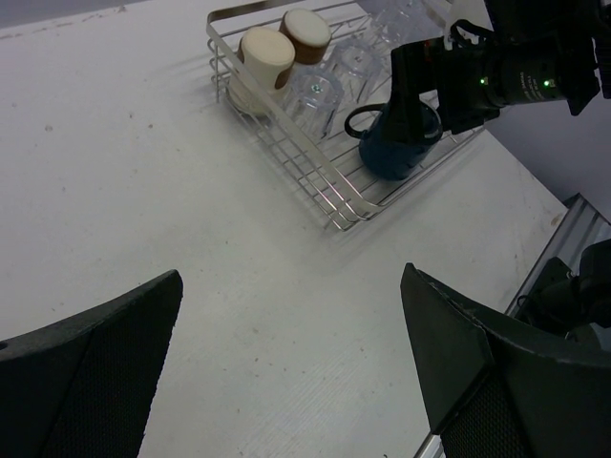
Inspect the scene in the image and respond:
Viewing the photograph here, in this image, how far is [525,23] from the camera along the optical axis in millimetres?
281

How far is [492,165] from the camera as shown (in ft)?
2.20

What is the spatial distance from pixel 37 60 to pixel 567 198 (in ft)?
2.96

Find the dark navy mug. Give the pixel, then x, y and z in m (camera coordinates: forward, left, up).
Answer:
(388, 162), at (0.503, -0.103, 0.094)

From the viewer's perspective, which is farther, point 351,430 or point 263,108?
point 263,108

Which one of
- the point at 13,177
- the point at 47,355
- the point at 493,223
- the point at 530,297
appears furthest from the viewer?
the point at 493,223

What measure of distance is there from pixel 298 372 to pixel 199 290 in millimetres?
136

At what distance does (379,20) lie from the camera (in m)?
0.61

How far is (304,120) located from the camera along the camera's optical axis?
0.44 meters

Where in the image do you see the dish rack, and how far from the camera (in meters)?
[329,197], 0.509 meters

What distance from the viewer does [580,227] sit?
67.3cm

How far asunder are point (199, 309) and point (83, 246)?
13.2 centimetres

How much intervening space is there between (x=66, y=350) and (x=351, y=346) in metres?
0.37

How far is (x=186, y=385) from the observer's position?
350 mm

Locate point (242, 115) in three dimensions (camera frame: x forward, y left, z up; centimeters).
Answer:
(51.8, 9.6, 16.2)

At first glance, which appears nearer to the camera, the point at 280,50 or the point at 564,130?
the point at 280,50

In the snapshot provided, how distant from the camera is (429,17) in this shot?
60.3 centimetres

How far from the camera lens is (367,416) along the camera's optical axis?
394mm

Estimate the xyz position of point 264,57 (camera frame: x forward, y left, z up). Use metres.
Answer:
(0.424, 0.053, 0.200)
